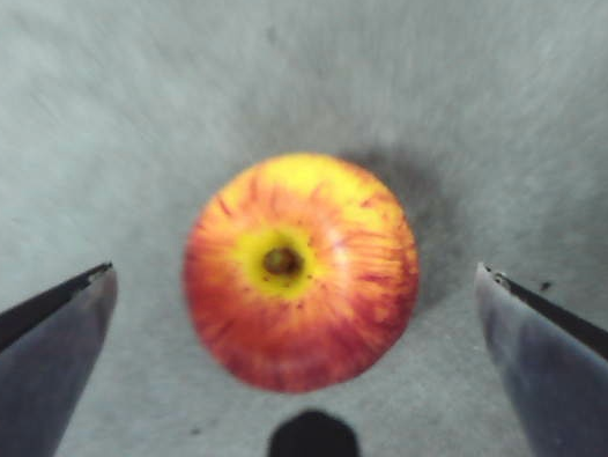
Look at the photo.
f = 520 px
Along the approach direction, how far is the apple near <301, 270> past the fingertips? Use m.
0.006 m.
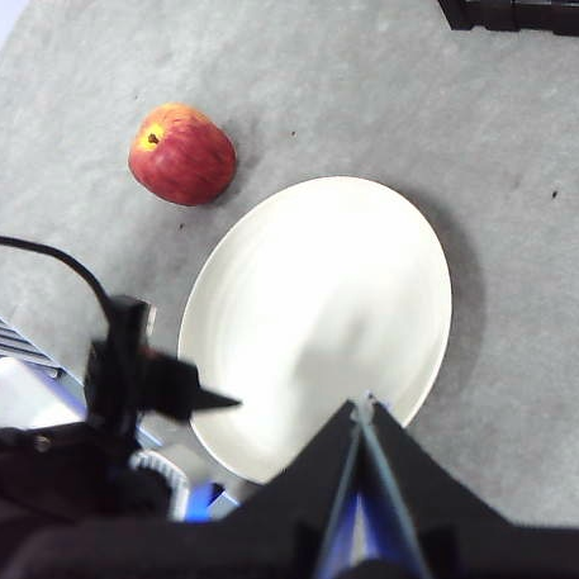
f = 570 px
Along the approach direction, how far is the plate near <322, 305> past the fingertips? Use m.
0.245 m.
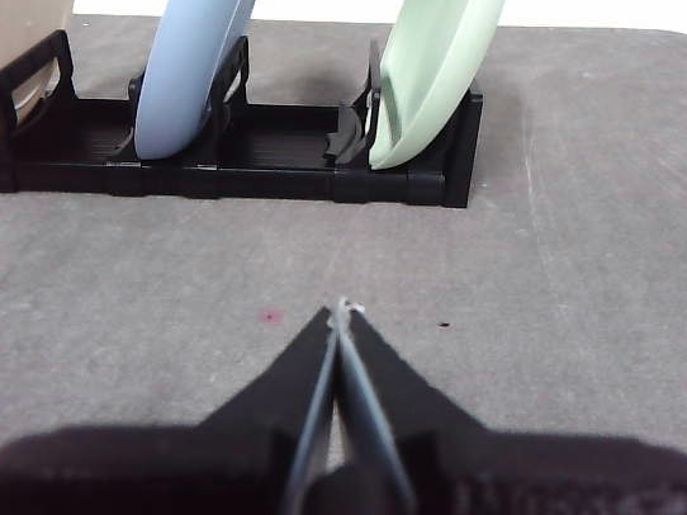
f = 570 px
Along the approach direction, how far is the plate rack near <247, 154> past the fingertips? Use m.
0.302 m.
